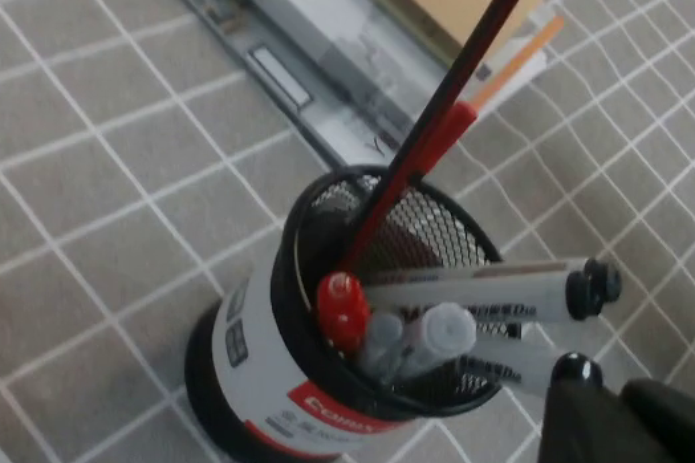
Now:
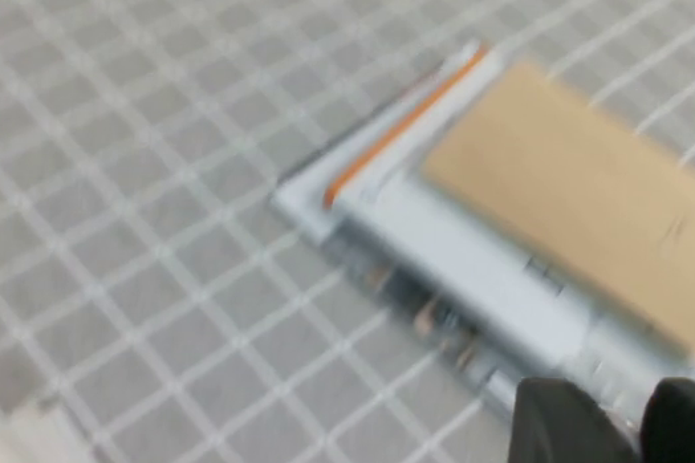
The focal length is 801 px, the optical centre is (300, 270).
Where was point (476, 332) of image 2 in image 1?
[247, 4]
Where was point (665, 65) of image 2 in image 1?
out of view
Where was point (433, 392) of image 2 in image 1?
[189, 50]
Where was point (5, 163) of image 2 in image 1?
out of view
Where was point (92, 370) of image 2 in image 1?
out of view
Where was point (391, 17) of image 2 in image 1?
out of view
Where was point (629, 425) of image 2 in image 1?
[402, 112]
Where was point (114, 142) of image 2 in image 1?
out of view
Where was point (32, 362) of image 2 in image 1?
out of view
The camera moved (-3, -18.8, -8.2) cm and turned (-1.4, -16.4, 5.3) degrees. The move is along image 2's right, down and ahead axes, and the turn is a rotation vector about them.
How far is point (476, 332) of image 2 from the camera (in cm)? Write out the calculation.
In image 1: (247, 4)
Lens distortion: small
Corrected for the turn = (247, 4) rotated by (1.4, 16.4, -5.3) degrees = (453, -28)
Parallax in y = -28 - 332 = -360 px
Pixels from centre = -28 - 270 = -298 px
Depth = (focal length * move down - pixels from centre * move ahead) / parallax = (801 * (-18.8) - (-298) * (-8.2)) / (-360) = (-15058.8 - 2443.6) / (-360) = -17502.4 / (-360) = 48.6 cm
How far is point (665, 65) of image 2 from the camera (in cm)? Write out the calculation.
In image 1: out of view, so can't triangulate
Estimated depth ~ 62.9 cm
